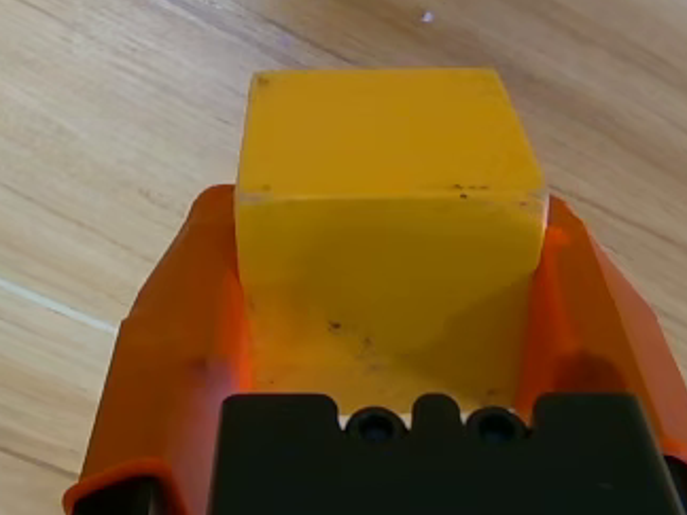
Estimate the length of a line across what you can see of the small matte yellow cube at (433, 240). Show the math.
Real size ≈ 4.1 cm
Endpoints: (238, 240), (541, 240)
Size in the image = 541 - 238 = 303 px
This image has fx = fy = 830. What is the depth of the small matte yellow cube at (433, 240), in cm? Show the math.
Distance from the camera = focal length * real size / size in the image = 830 * 4.1 / 303 = 11.2 cm
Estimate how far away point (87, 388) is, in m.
0.250
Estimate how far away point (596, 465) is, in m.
0.073
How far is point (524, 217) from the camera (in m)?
0.111
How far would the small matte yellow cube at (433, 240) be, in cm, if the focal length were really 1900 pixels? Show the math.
Distance from the camera = focal length * real size / size in the image = 1900 * 4.1 / 303 = 25.7 cm
